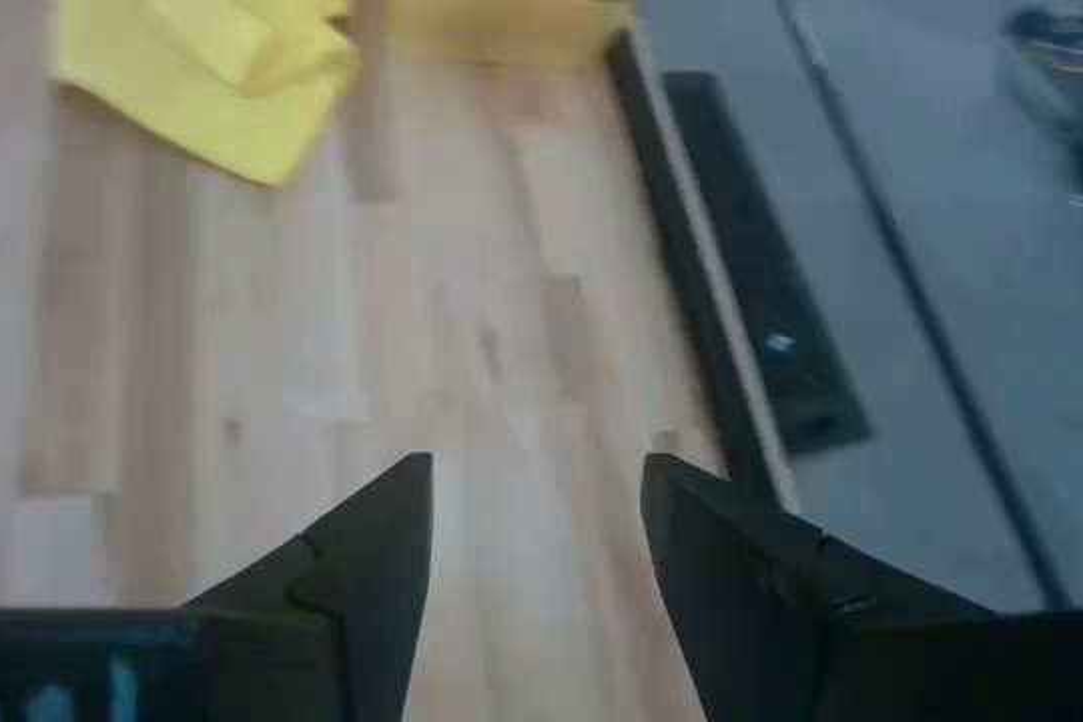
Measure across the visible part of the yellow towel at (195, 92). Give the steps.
Actual size: about 15.9 cm
Endpoints: (91, 92), (343, 92)
Size in pixels = 343 - 91 = 252 px
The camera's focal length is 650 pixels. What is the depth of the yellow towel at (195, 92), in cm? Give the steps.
Distance from the camera = focal length * actual size / size in pixels = 650 * 15.9 / 252 = 41.0 cm
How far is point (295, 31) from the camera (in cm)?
45.2
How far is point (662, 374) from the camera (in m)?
0.440
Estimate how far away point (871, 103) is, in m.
2.055
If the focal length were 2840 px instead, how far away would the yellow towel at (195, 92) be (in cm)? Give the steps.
Distance from the camera = focal length * actual size / size in pixels = 2840 * 15.9 / 252 = 179.2 cm
